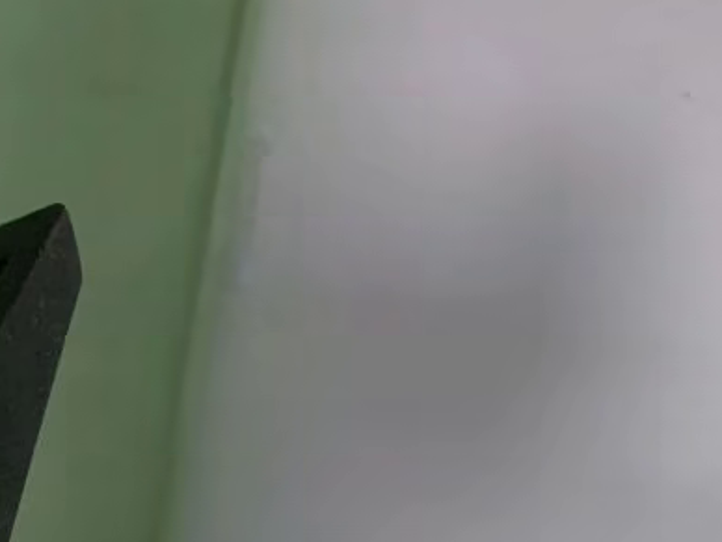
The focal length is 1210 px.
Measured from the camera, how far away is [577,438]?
23.6 cm

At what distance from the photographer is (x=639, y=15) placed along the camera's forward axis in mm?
252

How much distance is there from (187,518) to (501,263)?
8.0cm

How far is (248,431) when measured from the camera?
0.784ft

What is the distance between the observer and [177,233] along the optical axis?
0.246 meters

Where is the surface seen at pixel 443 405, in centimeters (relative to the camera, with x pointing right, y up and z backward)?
(1.7, -2.7, -23.8)

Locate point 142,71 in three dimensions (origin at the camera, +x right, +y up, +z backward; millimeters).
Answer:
(-45, 41, -253)

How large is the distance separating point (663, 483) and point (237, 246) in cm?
9.7

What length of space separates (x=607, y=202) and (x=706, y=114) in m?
0.028

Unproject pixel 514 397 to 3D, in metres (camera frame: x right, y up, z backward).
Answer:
(0.031, -0.025, -0.238)

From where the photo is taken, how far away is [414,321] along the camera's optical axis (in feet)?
0.793

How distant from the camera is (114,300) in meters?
0.244

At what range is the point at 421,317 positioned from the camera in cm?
24.2

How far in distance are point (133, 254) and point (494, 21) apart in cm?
8.8

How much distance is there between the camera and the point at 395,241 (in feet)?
0.803

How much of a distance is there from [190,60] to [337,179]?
40 mm

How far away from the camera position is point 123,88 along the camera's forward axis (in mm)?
252

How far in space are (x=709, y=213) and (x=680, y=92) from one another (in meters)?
0.026
